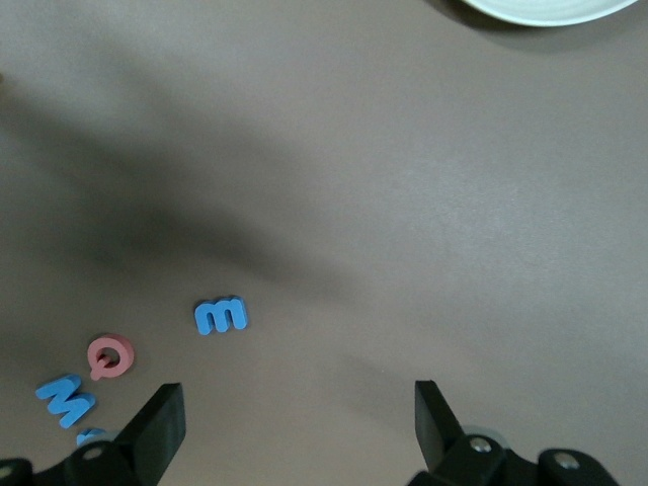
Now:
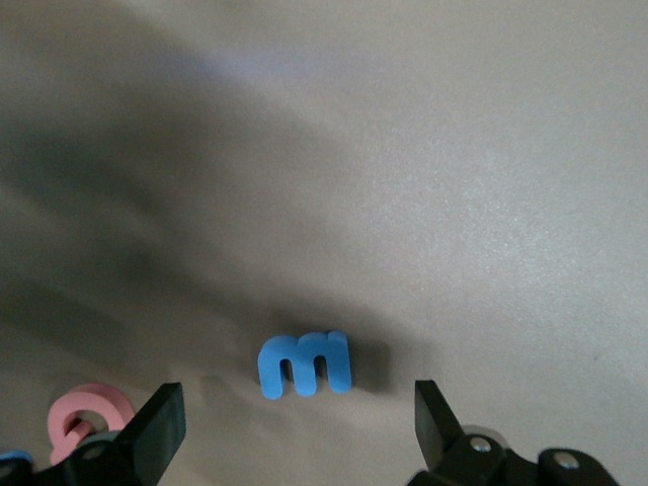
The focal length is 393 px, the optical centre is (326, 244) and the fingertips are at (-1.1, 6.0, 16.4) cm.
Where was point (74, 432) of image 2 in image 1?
[102, 360]
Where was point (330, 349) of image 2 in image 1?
[232, 305]
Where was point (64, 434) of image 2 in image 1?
[97, 361]
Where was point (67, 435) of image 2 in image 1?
[99, 362]
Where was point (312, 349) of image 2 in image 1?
[223, 306]
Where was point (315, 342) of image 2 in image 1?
[224, 302]
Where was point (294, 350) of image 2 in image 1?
[213, 307]
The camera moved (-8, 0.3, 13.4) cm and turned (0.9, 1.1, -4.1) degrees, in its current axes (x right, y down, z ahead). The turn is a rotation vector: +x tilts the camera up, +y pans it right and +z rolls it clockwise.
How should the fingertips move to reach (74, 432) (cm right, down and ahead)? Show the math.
Match in image 1: (102, 360)
Lens distortion: small
With the camera's turn undone = (102, 360) rotated by (-0.9, -1.1, 4.1) degrees = (83, 351)
Parallax in y = 351 - 432 = -81 px
Pixels from centre = 351 - 244 = 107 px
Depth = (focal length * move down - pixels from centre * move ahead) / parallax = (393 * 0.3 - 107 * 13.4) / (-81) = (117.9 - 1433.8) / (-81) = -1315.9 / (-81) = 16.2 cm
Right of the camera: about -10.5 cm
Down from the camera: about 7.9 cm
From the fingertips = (right, down, depth) - fingertips = (-10.5, 7.9, 16.2) - (-1.1, 6.0, 16.4) = (-9.4, 1.9, -0.2) cm
Between the fingers? no
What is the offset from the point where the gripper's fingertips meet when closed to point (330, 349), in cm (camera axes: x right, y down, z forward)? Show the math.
Match in image 1: (232, 305)
Lens distortion: small
With the camera's turn undone = (232, 305) rotated by (-0.9, -1.1, 4.1) degrees = (219, 304)
Parallax in x = 219 - 330 = -111 px
Pixels from centre = 219 - 326 = -107 px
Depth = (focal length * move right - pixels from centre * move ahead) / parallax = (393 * (-8) - (-107) * 13.4) / (-111) = (-3144 - (-1433.8)) / (-111) = -1710.2 / (-111) = 15.4 cm
Right of the camera = (x - centre x) * depth / focal length = (330 - 326) * 15.4 / 393 = 0.2 cm
Down from the camera = (y - centre y) * depth / focal length = (349 - 244) * 15.4 / 393 = 4.1 cm
From the fingertips = (right, down, depth) - fingertips = (0.2, 4.1, 15.4) - (-1.1, 6.0, 16.4) = (1.3, -1.9, -1.0) cm
Between the fingers? no
